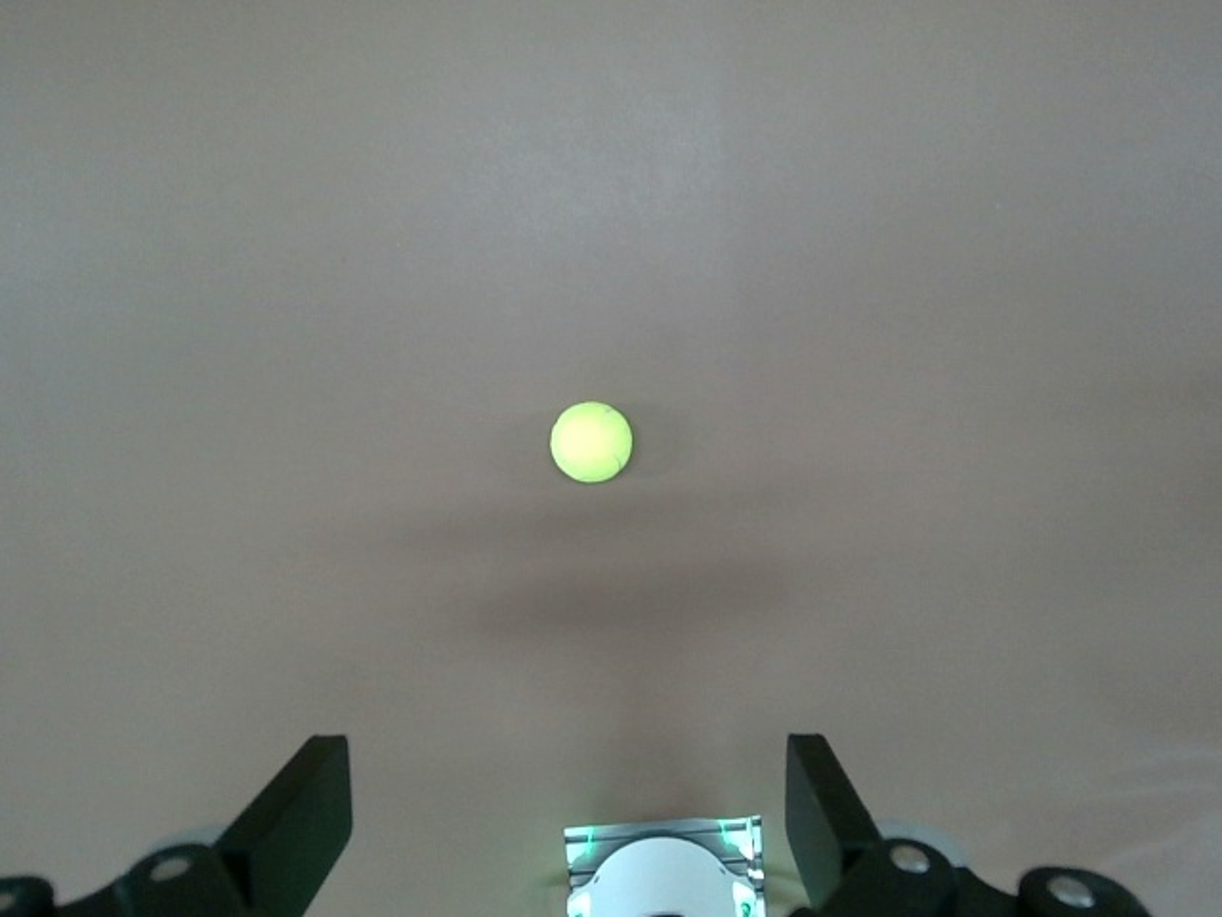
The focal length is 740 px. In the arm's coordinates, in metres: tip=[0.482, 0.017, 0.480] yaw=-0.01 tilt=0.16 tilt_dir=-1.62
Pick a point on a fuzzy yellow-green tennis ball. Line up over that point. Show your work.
Fuzzy yellow-green tennis ball: pixel (592, 434)
Spot straight below the gripper: (607, 407)
Offset right in the image ≈ -0.011 m
Offset up in the image ≈ -0.019 m
Image right, in the arm's axes = (cos(yaw), sin(yaw)) = (cos(-0.01), sin(-0.01)) = (1.000, -0.010)
Image up, in the arm's axes = (-sin(yaw), cos(yaw)) = (0.010, 1.000)
Move = offset right × image right + offset up × image up = -0.011 × (1.000, -0.010) + (-0.019) × (0.010, 1.000) = (-0.011, -0.019) m
Target = tip + move = (0.482, 0.017) + (-0.011, -0.019) = (0.471, -0.002) m
Distance to move = √((-0.011)² + (-0.019)²) = 0.022 m
Lined up before the move (within 0.02 m)? 0.022 ≥ 0.02, so no
